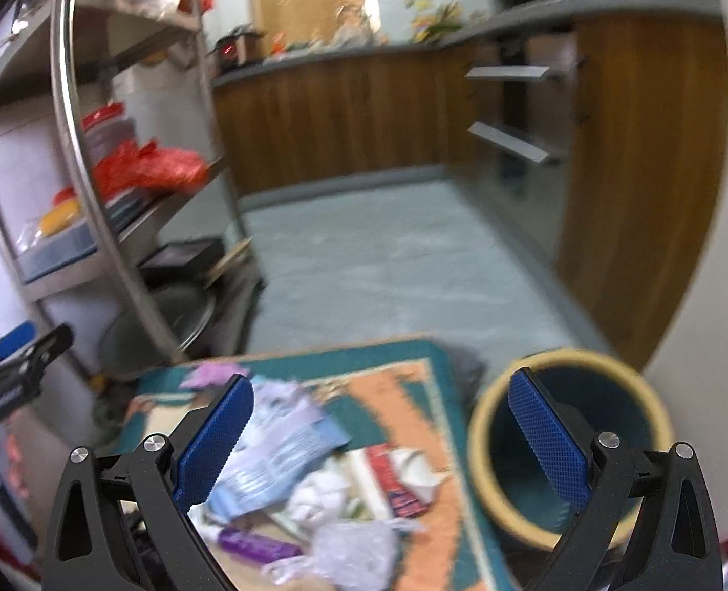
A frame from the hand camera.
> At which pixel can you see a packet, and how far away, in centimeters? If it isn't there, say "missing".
x=274, y=456, 29.0 centimetres
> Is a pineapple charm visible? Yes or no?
No
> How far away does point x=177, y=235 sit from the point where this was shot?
Approximately 104.9 centimetres
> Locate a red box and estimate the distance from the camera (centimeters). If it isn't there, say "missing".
x=393, y=484, 27.4 centimetres
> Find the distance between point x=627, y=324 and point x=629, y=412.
Approximately 24.8 centimetres
